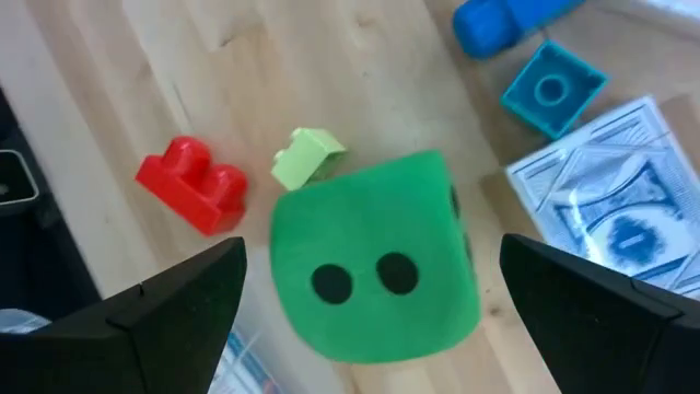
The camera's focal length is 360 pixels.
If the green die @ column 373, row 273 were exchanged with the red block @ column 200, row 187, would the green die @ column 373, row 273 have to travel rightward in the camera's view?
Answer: no
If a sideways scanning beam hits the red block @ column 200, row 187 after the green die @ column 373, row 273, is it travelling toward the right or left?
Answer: left
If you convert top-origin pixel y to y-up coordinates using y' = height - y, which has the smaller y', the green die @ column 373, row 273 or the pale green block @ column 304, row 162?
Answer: the green die
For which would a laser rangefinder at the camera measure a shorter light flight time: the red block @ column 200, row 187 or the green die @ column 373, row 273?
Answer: the green die
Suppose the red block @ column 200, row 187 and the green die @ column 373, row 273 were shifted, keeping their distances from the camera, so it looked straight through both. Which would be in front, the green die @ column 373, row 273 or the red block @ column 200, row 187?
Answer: the green die
